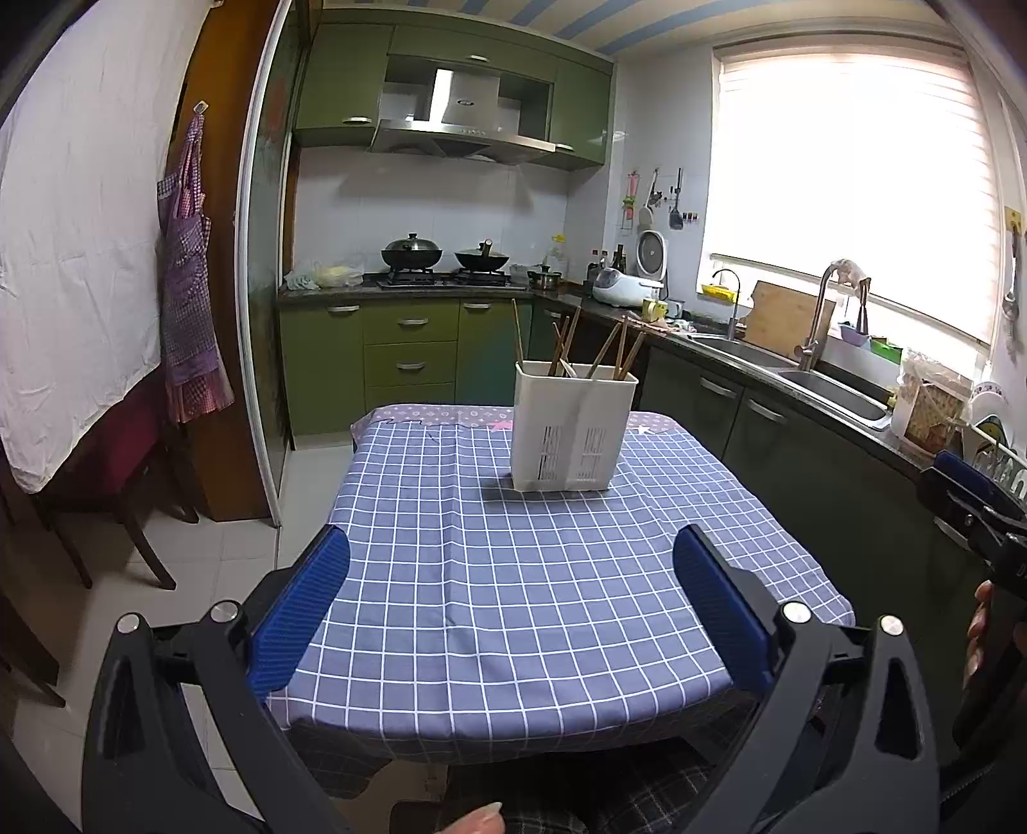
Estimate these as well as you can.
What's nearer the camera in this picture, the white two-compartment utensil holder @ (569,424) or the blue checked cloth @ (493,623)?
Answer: The blue checked cloth is the nearer one.
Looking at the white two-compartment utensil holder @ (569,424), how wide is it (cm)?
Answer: I'd say 14.0cm.
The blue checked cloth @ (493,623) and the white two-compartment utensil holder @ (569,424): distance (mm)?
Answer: 248mm or so.
